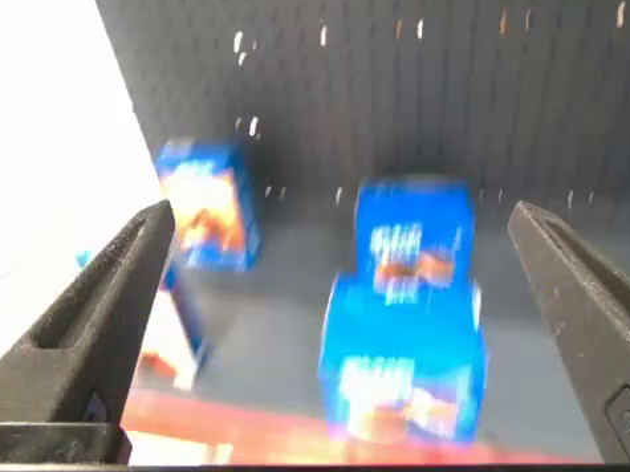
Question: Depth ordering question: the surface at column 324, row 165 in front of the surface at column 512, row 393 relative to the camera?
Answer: nope

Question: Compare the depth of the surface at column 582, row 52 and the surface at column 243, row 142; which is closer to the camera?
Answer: the surface at column 582, row 52

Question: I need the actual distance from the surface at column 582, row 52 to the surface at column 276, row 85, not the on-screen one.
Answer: roughly 31.5 centimetres

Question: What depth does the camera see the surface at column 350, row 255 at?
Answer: roughly 52.5 centimetres

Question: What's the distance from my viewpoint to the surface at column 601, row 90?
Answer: roughly 44.3 centimetres

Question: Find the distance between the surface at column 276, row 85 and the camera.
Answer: roughly 50.3 centimetres

